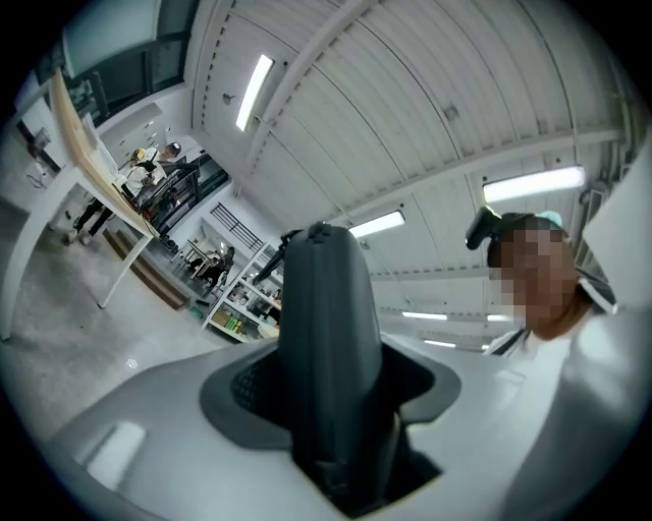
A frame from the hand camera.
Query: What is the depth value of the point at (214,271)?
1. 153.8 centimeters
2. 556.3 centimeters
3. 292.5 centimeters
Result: 3. 292.5 centimeters
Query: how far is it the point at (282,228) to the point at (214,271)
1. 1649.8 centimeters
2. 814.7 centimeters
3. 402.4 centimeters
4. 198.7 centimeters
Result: 4. 198.7 centimeters
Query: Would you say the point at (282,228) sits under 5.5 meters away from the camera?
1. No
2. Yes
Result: 2. Yes
